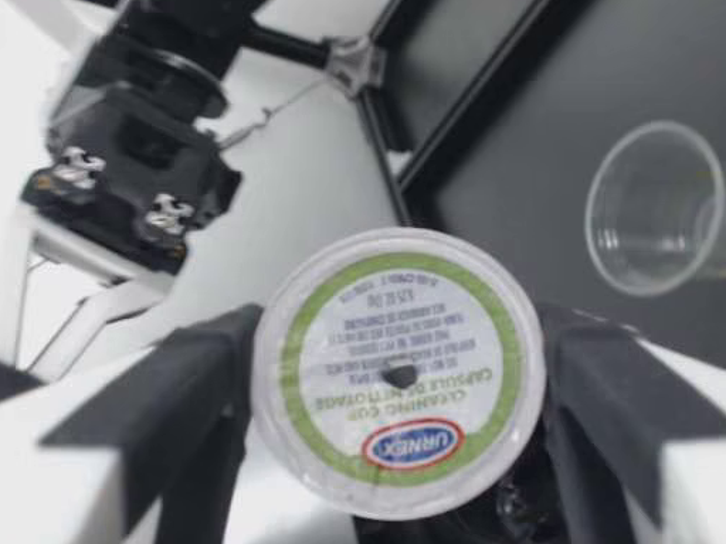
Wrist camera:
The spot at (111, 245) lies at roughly 359 millimeters from the camera.
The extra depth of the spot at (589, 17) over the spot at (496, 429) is 496 millimeters.
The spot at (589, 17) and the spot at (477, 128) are 132 millimeters apart.
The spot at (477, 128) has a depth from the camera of 711 millimeters.
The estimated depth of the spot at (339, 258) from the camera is 118 millimeters.
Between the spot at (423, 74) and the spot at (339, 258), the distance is 681 millimeters.
